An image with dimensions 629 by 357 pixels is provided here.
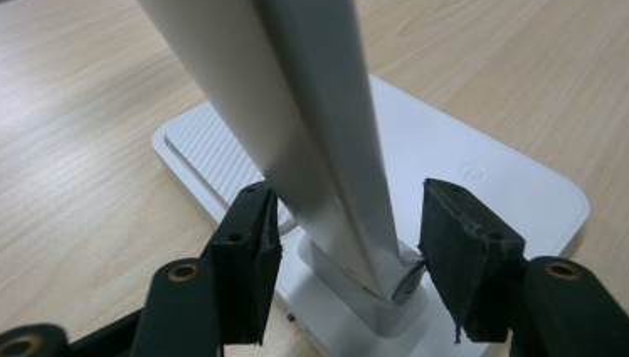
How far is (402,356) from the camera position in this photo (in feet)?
0.358

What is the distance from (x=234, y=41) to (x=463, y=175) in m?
0.134

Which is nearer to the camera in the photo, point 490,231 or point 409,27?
point 490,231

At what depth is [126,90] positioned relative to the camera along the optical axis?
0.243m

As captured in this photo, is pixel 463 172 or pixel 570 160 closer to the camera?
pixel 463 172

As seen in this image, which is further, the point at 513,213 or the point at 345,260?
the point at 513,213

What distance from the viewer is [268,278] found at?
0.265 ft

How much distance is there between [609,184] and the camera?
6.59 inches

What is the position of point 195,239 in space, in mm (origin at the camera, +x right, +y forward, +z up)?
(-52, 160, -27)

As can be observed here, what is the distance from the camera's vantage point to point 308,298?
0.377 feet

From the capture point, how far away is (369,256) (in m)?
0.073

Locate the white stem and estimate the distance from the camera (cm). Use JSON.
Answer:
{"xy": [311, 123], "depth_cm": 4.6}

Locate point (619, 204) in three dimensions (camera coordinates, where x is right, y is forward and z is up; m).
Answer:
(0.138, 0.160, -0.012)

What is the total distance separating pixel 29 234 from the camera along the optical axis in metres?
0.168

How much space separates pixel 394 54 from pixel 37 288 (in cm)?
23.6

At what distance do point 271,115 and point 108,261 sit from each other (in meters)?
0.139

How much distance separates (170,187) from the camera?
0.595ft

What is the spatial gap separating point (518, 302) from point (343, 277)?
4.5cm
